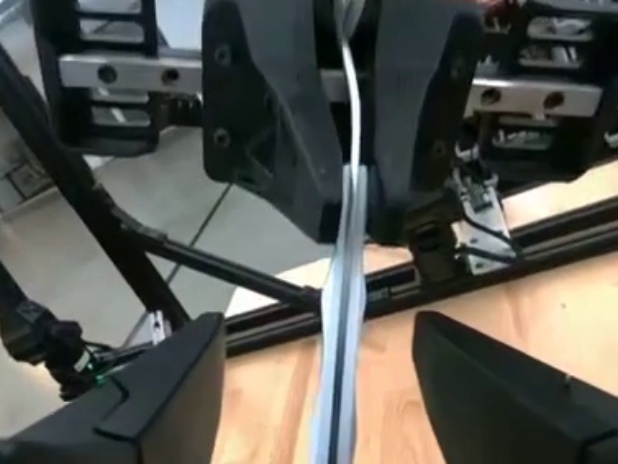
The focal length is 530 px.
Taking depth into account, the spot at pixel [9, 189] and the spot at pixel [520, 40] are six hundred eleven centimetres apart.
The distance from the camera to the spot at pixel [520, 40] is seventeen centimetres.
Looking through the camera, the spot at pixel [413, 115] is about thirteen centimetres away.
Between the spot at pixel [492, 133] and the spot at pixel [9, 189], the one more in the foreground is the spot at pixel [492, 133].
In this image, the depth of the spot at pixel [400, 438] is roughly fifty centimetres.
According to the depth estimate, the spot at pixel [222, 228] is three hundred seventy-one centimetres from the camera.
